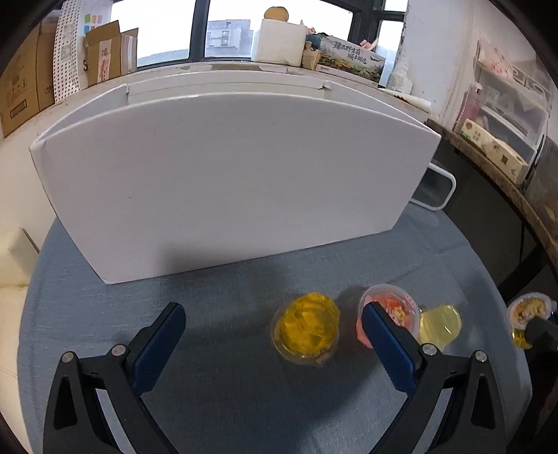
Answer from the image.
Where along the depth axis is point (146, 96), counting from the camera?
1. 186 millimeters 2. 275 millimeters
1
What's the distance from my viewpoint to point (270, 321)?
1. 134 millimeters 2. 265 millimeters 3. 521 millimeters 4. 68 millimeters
1
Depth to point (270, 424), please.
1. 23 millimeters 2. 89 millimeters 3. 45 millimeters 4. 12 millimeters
2
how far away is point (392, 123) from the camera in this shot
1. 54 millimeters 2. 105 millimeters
2
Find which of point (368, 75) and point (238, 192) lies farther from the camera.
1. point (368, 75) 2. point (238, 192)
1
